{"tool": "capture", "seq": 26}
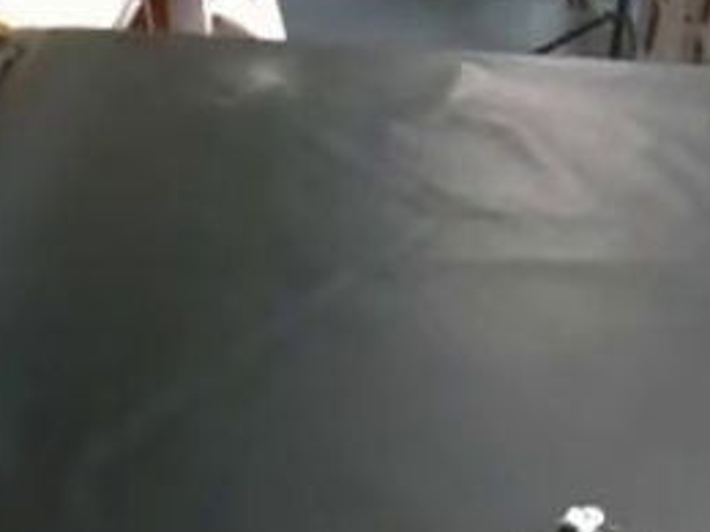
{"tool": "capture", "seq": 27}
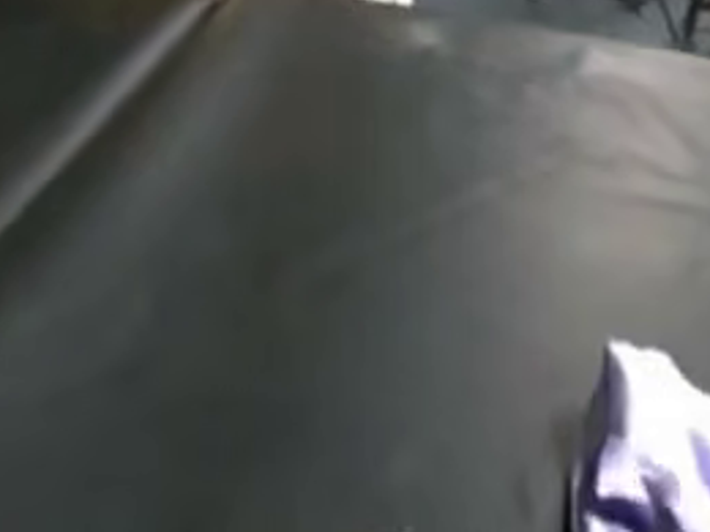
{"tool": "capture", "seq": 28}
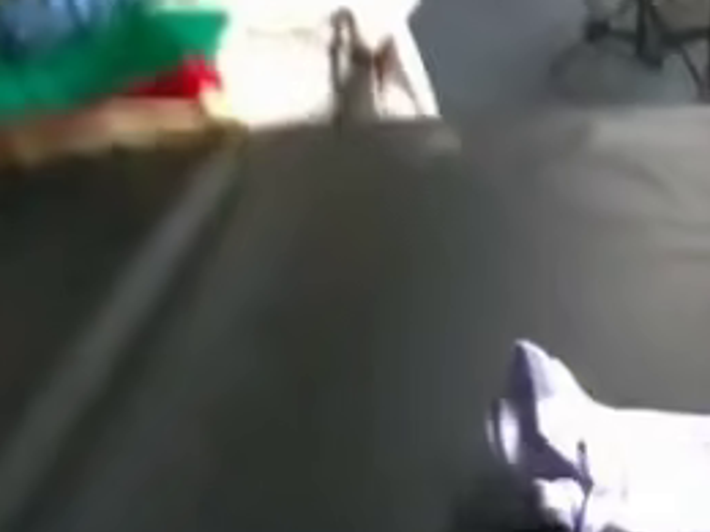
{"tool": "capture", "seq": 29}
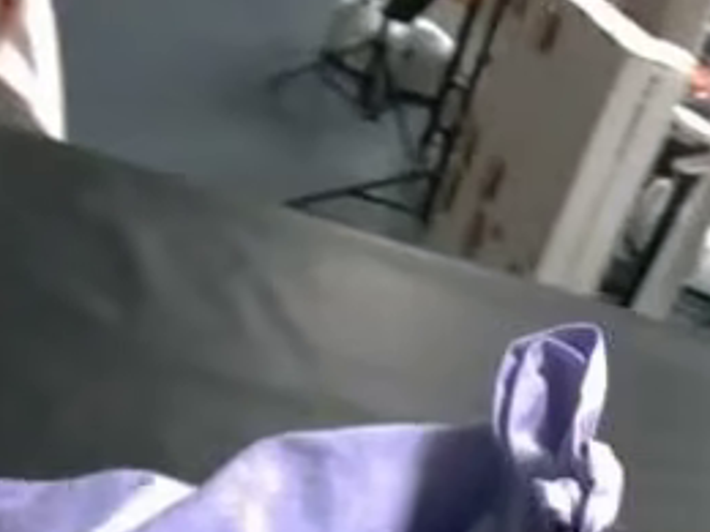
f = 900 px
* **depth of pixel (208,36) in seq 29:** 3.643 m
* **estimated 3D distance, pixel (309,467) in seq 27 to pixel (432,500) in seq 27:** 0.035 m
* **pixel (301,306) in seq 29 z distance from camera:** 0.532 m
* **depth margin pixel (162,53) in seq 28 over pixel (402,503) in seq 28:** 0.322 m
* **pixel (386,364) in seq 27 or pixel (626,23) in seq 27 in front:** pixel (386,364) in seq 27
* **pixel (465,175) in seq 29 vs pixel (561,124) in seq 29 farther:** pixel (465,175) in seq 29
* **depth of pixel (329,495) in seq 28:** 0.295 m
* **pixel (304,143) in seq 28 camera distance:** 0.575 m
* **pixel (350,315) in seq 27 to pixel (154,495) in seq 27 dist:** 0.095 m
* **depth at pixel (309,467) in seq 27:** 0.252 m
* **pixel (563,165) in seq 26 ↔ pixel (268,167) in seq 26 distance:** 0.128 m
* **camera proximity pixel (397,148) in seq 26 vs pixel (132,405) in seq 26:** pixel (132,405) in seq 26
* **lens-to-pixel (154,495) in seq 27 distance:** 0.243 m
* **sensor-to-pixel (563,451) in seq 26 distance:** 0.259 m
